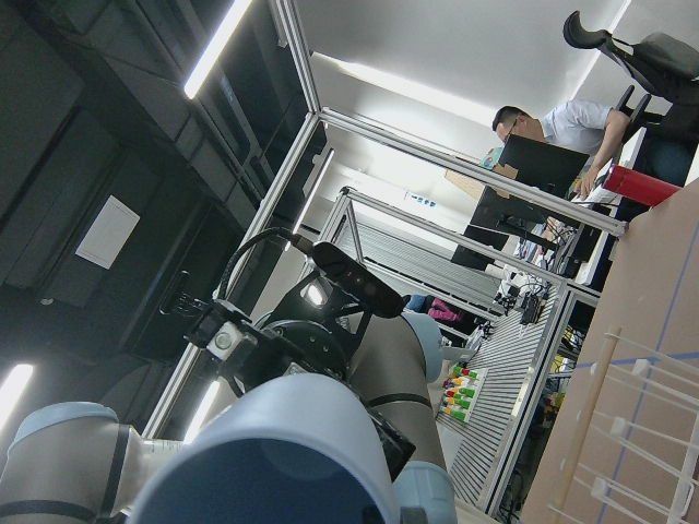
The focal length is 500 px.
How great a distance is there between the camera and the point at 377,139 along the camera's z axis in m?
1.431

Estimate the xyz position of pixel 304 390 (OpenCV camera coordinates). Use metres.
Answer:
(-0.015, 0.044, 0.169)

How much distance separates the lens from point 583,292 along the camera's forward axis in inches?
73.86

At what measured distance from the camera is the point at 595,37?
2.358 metres

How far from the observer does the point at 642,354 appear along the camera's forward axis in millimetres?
942

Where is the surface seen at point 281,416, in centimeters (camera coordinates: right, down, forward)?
(-2.0, 4.6, 14.7)

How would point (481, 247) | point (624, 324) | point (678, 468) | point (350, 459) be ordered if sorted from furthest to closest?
point (481, 247) → point (624, 324) → point (678, 468) → point (350, 459)

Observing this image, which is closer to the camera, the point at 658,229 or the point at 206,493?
the point at 206,493

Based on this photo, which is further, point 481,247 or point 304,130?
point 481,247

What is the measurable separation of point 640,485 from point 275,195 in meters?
1.144

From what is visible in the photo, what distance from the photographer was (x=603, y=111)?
2.373m

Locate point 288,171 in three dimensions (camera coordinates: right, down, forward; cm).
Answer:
(-18.5, -27.0, 153.8)

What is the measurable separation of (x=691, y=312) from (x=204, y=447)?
92.0 cm

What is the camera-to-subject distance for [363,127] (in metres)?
1.446

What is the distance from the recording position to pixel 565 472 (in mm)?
631

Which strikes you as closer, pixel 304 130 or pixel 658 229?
pixel 658 229

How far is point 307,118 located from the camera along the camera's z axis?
1.539 meters

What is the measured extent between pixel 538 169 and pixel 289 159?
1112mm

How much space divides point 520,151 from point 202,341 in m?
1.925

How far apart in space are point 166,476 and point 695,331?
890mm

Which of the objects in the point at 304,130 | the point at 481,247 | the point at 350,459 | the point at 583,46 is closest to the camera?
the point at 350,459

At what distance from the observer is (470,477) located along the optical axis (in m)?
1.960

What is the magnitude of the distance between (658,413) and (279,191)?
1110 millimetres
